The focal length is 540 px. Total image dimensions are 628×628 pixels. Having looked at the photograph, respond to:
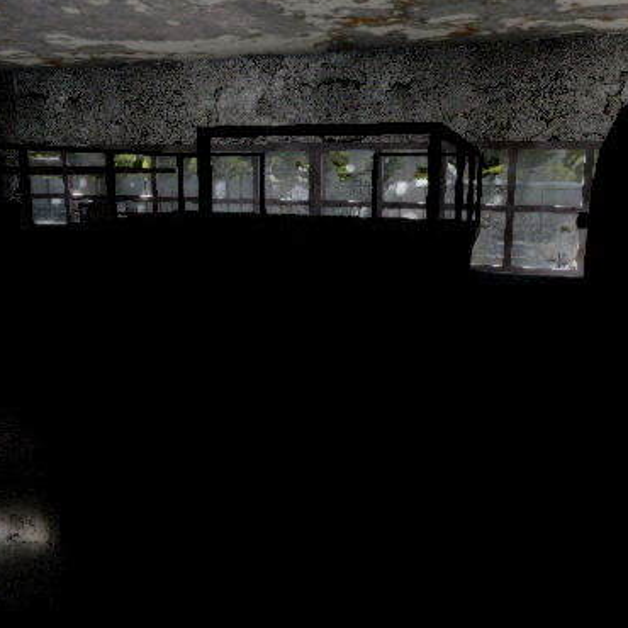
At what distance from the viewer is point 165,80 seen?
1187 centimetres

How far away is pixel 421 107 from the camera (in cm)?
1015

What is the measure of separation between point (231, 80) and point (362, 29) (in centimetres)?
368

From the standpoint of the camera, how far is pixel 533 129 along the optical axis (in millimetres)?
9585

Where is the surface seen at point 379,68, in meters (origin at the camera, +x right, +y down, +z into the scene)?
(1.30, -4.90, 10.23)

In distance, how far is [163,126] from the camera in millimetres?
12169

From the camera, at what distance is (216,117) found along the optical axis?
11.7m

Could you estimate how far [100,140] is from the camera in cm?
1283

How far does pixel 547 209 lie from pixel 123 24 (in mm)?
8183

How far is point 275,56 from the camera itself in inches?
428

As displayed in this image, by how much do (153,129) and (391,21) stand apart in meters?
6.41

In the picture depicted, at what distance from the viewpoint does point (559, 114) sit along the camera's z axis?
9.37 m

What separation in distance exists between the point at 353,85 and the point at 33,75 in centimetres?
823

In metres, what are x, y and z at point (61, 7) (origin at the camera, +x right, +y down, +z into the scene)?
(-3.76, -4.62, 7.80)

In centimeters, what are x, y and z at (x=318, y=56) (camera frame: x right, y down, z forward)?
(10, -531, 1059)

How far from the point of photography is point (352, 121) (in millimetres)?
10683
